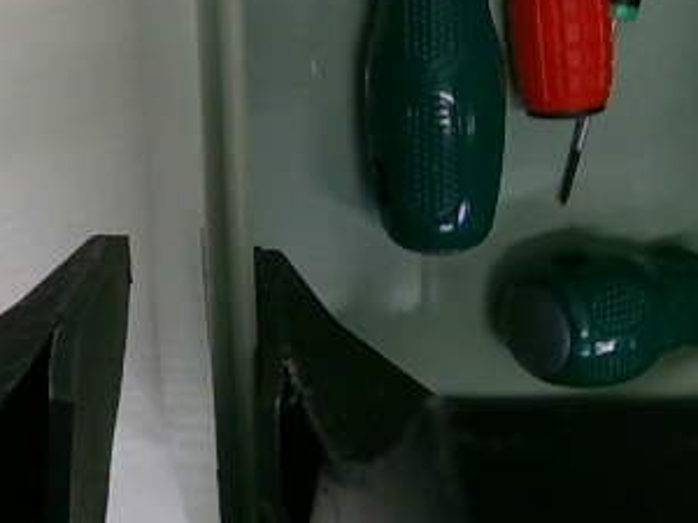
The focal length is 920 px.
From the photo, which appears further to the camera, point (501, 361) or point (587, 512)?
point (501, 361)

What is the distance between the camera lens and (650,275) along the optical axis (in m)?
0.236

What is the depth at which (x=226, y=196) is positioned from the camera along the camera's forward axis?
0.333 feet

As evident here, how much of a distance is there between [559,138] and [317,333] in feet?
0.509

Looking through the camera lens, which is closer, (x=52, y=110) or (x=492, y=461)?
(x=492, y=461)

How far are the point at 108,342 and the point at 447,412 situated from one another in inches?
4.11

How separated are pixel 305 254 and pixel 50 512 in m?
0.136

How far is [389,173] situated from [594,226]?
7.4 centimetres

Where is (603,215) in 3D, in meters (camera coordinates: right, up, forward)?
(0.067, 0.013, 0.255)

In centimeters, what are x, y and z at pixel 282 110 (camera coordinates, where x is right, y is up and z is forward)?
(-1.5, 3.5, 21.0)

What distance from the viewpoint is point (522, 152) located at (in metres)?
0.239

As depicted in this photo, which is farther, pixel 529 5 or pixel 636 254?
pixel 636 254

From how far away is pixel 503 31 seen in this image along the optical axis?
22.3cm

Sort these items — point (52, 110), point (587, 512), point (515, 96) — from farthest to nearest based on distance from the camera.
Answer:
point (515, 96) → point (52, 110) → point (587, 512)

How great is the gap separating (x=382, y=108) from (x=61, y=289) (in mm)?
105

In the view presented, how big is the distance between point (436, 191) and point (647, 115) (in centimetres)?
8.0

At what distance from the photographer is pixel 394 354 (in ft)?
0.788

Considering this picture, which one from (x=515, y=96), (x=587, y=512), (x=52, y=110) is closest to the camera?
(x=587, y=512)

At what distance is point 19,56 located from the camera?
18.7 centimetres

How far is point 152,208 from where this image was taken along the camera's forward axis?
8.09 inches

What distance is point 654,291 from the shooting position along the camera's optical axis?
23.4 centimetres

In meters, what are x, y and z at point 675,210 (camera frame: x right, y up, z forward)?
(0.088, 0.015, 0.265)

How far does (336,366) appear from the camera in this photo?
0.094 metres
